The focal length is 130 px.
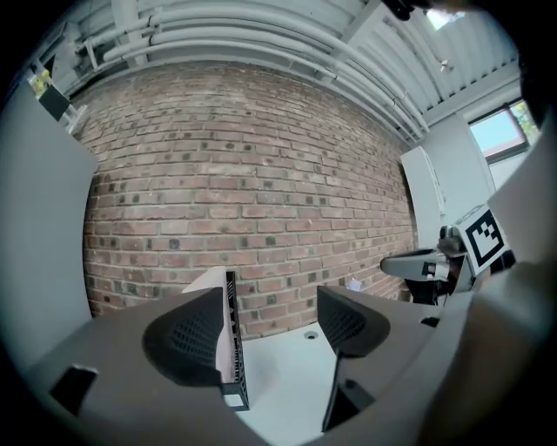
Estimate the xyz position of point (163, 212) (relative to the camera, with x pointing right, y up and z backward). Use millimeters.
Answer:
(-426, 38, -397)

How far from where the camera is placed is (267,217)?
0.527 meters

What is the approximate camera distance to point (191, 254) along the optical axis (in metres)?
0.415

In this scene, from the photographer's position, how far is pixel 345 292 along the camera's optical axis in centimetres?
7.1

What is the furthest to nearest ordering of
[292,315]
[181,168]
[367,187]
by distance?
[367,187] → [292,315] → [181,168]

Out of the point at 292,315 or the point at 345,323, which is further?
the point at 292,315

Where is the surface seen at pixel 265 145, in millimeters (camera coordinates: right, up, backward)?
(-60, 368, -570)

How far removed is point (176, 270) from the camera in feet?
1.272

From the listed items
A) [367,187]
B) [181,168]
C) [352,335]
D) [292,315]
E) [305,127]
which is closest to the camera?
[352,335]

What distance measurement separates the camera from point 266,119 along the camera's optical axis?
1.960ft

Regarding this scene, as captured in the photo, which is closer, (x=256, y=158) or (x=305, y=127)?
(x=256, y=158)

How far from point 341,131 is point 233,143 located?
78.9 centimetres

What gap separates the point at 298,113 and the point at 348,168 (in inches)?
18.71

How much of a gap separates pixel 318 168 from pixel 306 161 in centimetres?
7.8

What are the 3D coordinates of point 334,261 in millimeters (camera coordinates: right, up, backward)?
(281, -191, -606)

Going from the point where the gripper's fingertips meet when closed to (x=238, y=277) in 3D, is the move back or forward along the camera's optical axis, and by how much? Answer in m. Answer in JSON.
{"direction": "forward", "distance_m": 0.348}

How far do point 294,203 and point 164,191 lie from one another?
53.7 cm

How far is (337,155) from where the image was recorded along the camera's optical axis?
728 millimetres

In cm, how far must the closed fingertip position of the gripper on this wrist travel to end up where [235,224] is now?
41.0

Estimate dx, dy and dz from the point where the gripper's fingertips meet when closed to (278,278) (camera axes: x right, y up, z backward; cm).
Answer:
(-0.7, -16.9, -39.5)

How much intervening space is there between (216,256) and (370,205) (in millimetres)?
935

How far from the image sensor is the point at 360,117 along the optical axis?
0.990 m

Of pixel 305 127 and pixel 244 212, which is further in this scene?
pixel 305 127

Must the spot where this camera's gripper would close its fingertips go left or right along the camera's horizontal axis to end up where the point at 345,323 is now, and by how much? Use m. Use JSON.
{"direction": "right", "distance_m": 0.029}

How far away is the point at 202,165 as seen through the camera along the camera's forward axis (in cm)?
46.7

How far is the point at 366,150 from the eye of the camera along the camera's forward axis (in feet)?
2.886

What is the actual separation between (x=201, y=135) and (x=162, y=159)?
7.93 inches
